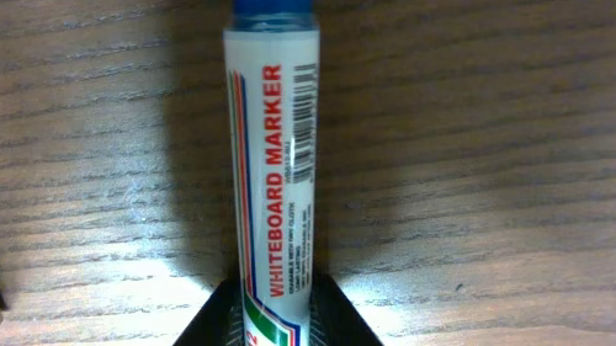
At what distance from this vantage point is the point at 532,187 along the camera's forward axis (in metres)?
0.089

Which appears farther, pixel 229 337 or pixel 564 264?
pixel 564 264

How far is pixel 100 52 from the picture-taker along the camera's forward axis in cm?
7.6

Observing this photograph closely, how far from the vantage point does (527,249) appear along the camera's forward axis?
95mm

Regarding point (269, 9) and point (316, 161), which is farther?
point (316, 161)

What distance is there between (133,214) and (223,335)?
0.039 m

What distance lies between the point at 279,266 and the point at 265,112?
0.032 meters

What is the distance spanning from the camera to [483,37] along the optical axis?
7.7 cm

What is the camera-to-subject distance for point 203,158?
8.4cm

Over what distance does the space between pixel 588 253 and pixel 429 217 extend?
3.8 cm

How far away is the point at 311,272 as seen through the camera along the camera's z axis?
0.285 feet

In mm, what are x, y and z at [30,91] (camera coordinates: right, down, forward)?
(-57, -17, 78)

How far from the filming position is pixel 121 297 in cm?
9.7

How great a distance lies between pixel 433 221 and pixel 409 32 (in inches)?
1.62

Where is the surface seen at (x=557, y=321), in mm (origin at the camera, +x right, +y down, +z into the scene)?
(61, 37, 104)

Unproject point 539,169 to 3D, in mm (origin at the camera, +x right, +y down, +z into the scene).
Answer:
(49, -1, 88)

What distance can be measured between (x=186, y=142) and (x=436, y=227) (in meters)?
0.058

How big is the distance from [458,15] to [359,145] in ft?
0.101

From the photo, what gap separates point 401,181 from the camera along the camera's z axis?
88mm

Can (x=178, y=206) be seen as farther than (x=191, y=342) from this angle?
Yes

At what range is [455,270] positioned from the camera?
3.82 inches
